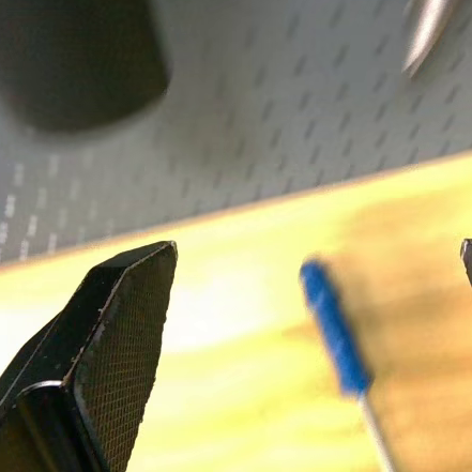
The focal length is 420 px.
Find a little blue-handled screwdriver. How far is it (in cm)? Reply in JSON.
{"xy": [320, 292], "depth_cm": 26.3}
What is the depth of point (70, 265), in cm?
31.9
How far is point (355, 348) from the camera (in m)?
0.24
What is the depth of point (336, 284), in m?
0.27
